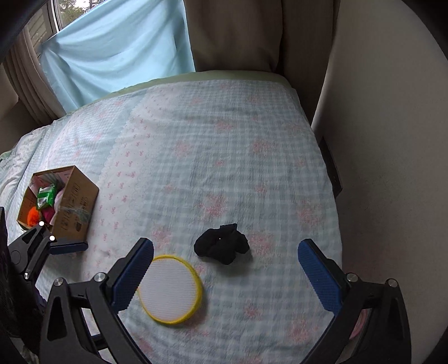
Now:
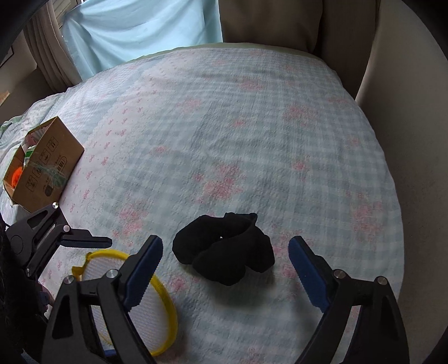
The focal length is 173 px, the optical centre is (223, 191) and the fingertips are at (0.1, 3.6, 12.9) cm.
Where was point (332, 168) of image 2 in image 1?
[283, 187]
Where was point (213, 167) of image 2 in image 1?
[207, 198]
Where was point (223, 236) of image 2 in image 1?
[220, 238]
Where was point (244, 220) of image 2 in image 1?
[230, 228]
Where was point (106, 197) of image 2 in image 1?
[135, 226]
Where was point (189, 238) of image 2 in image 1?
[203, 242]
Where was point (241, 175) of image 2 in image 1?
[225, 201]
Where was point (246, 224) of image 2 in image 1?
[231, 230]
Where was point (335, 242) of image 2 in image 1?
[286, 233]
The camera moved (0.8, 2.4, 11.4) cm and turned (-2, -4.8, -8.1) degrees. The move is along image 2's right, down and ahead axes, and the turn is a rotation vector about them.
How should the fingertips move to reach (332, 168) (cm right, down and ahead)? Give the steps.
Same point in image 1: (283, 187)
Lens distortion: too large to triangulate
Depth by eye ≈ 16.1 cm
Right of the camera ≈ 11.9 cm
Down from the camera ≈ -2.5 cm
From the fingertips = (right, down, depth) - fingertips = (11.9, -2.5, 16.1) - (0.1, 3.6, 12.9) = (11.8, -6.1, 3.2) cm
Is that point where the fingertips would close? no
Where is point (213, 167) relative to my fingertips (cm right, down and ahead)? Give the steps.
Same point in image 1: (207, 198)
Lens distortion: small
Corrected for the turn = (207, 198) rotated by (2, 4.8, 8.1) degrees = (221, 191)
Shift in y = 191 - 167 = 24 px
Pixels from centre = 191 - 191 = 0 px
Depth = (focal length · move down - pixels from centre · move ahead) / shift = (173 · 2.4 - 0 · 11.4) / 24 = (415.2 - 0) / 24 = 415.2 / 24 = 17.3 cm
Right of the camera = (x - centre x) · depth / focal length = (213 - 223) · 17.3 / 173 = -1.0 cm
Down from the camera = (y - centre y) · depth / focal length = (167 - 191) · 17.3 / 173 = -2.4 cm
From the fingertips = (right, down, depth) - fingertips = (-1.0, -2.4, 17.3) - (0.1, 3.6, 12.9) = (-1.1, -6.0, 4.4) cm
Is that point where the fingertips would close? no
